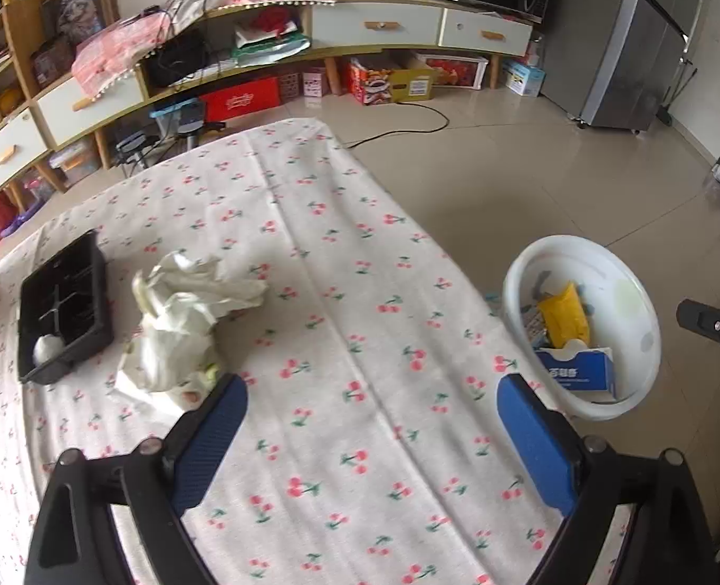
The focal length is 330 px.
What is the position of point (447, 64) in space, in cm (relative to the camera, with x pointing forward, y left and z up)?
(104.9, -34.9, 93.1)

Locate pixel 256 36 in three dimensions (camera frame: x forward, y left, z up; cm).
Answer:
(75.0, 33.7, 80.5)

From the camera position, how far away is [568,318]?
0.31 m

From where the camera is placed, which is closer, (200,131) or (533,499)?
(533,499)

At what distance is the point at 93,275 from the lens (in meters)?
0.19

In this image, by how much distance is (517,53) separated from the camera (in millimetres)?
1013

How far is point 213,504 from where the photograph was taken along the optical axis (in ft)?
0.49

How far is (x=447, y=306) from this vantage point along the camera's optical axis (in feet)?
0.76

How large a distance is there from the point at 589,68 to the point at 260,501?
168.1 cm

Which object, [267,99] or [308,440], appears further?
[267,99]

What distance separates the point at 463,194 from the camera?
771mm

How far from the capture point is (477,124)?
980mm

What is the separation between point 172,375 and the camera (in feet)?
0.48

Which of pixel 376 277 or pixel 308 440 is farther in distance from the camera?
pixel 376 277

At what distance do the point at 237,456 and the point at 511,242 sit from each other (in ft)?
2.33

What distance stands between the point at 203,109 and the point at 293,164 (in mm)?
748

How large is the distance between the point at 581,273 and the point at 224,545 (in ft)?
1.36

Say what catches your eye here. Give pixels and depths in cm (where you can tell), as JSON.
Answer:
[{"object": "tray", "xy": [63, 301]}, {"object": "table", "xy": [332, 286], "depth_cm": 23.2}]
